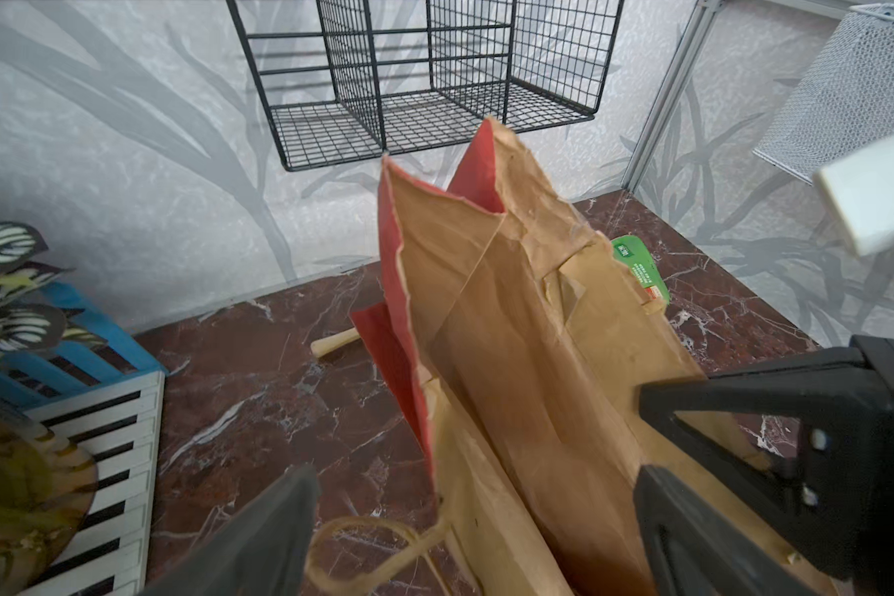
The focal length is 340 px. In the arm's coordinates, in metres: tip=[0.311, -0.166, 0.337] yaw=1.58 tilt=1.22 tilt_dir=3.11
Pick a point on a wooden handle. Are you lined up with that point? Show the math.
Wooden handle: pixel (321, 347)
Where the gripper would land, going straight down: (443, 588)
Gap right in the picture ≈ -0.183 m
Gap up in the picture ≈ 0.240 m
Picture right, in the arm's axes = (cos(yaw), sin(yaw)) = (cos(1.58), sin(1.58)) = (-0.009, 1.000)
Picture up, in the arm's axes = (-sin(yaw), cos(yaw)) = (-1.000, -0.009)
Move = gap right × picture right + gap up × picture up = -0.183 × (-0.009, 1.000) + 0.240 × (-1.000, -0.009) = (-0.238, -0.185) m
New position = tip + move = (0.311, -0.166) + (-0.238, -0.185) = (0.073, -0.351) m
Distance to move = √((-0.238)² + (-0.185)²) = 0.301 m
Lined up (within 0.02 m)? 0.301 ≥ 0.02, so no
